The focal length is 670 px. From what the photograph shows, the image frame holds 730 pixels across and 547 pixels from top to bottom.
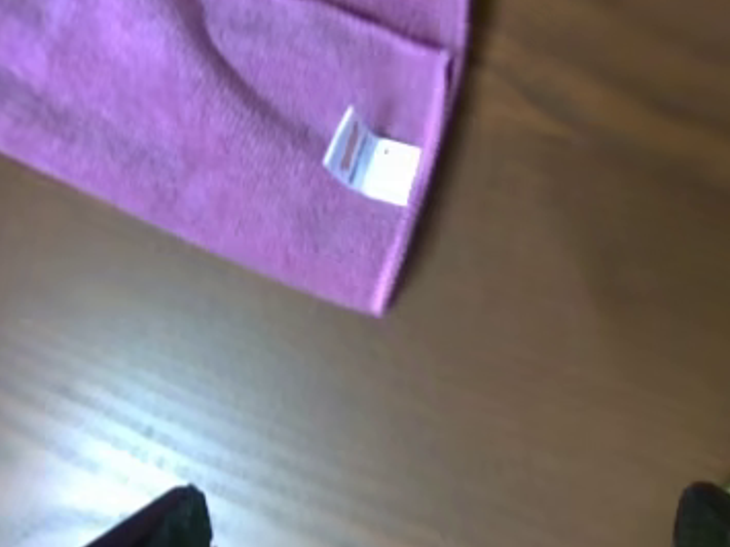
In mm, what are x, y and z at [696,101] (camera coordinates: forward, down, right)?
(234, -63, 121)

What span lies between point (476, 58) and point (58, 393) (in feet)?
0.649

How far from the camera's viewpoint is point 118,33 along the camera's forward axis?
241 mm

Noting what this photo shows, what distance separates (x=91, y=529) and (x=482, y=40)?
0.232m

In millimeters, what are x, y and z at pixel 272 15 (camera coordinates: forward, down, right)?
(241, -91, -32)

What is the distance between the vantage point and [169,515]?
0.084m

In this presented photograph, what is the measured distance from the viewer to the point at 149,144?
24.8 centimetres

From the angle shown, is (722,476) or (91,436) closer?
(722,476)

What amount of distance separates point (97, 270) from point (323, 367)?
91 mm

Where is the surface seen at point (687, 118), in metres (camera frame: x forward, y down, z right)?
(0.234, -0.057, 0.118)

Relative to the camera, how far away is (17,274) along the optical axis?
0.260 meters

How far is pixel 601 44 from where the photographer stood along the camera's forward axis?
0.780 feet

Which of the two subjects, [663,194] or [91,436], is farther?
[91,436]

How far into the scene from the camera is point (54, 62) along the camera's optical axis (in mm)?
248

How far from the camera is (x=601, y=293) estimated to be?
0.776 ft

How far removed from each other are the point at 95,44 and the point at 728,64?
0.742 ft

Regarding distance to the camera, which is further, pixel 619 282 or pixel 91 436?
pixel 91 436

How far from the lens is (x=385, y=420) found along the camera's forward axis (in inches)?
9.64

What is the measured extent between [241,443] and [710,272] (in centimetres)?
18.4

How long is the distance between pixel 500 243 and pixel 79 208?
6.13 inches

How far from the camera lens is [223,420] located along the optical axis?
0.825ft
